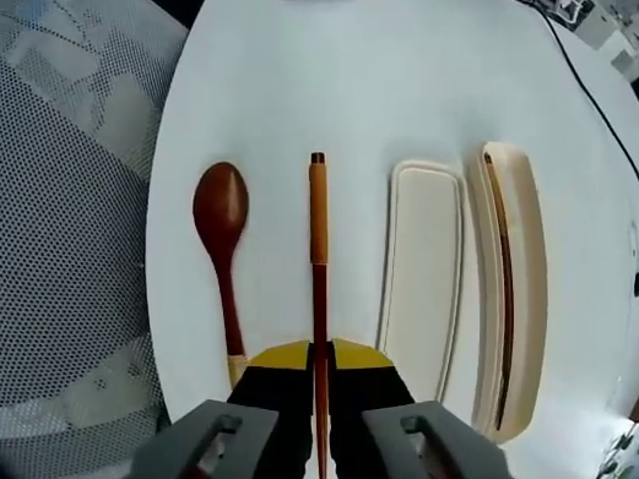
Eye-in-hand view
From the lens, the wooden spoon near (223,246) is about 0.16 m away.
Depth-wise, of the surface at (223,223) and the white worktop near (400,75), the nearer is the surface at (223,223).
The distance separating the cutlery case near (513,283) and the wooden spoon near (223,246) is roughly 0.21 m.
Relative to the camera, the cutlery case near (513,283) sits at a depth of 0.15 m.
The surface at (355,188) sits 0.17 m from the camera.
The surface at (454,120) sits 0.18 m from the camera.
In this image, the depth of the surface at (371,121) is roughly 0.18 m.
